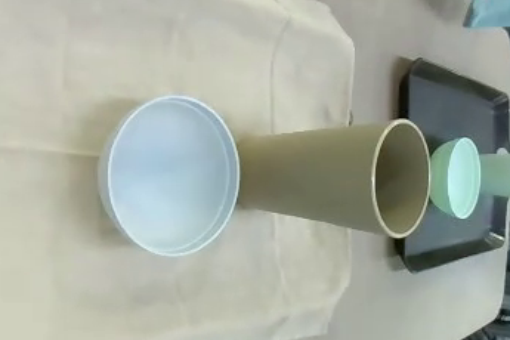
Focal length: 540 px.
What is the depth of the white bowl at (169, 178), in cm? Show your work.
True size ≈ 12.0 cm
Edge pixels: (169, 96), (169, 256)
Size in pixels = 256 - 96 = 160 px
Depth = focal length × true size / size in pixels = 540 × 12.0 / 160 = 40.5 cm
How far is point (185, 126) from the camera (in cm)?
40.9
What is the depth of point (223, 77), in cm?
48.2
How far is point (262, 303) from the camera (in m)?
0.523
